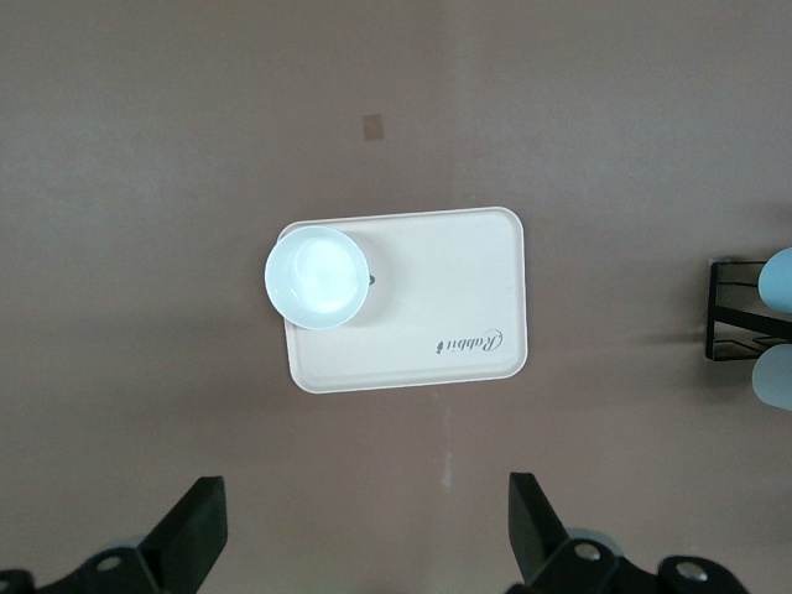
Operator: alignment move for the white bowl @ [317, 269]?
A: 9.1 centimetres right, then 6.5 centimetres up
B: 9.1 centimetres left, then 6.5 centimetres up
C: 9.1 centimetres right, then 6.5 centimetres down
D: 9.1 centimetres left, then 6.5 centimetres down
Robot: B
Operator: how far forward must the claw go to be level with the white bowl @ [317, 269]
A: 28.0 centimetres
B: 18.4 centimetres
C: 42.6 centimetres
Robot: C
